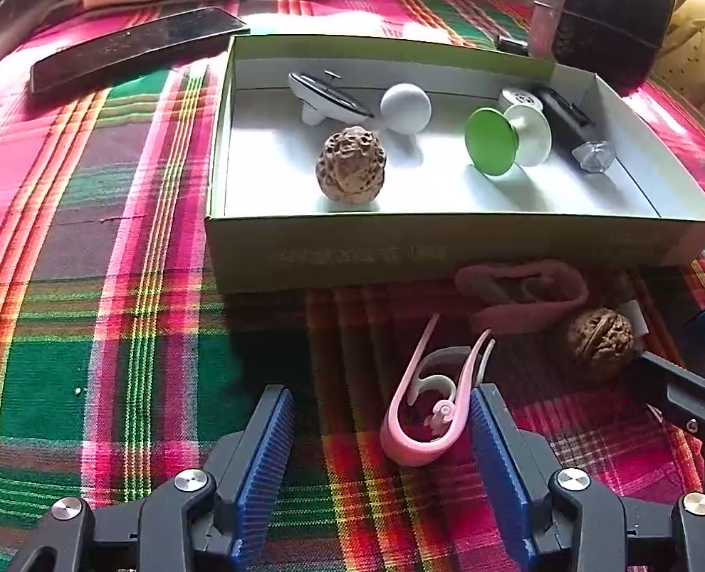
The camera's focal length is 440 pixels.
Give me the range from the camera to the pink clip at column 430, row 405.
0.13 metres
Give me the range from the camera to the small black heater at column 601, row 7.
0.25 metres
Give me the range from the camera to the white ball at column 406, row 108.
0.20 metres
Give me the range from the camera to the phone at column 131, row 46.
0.24 metres
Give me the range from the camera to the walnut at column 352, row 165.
0.16 metres
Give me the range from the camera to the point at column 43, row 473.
0.10 metres
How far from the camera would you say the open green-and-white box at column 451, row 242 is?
0.14 metres
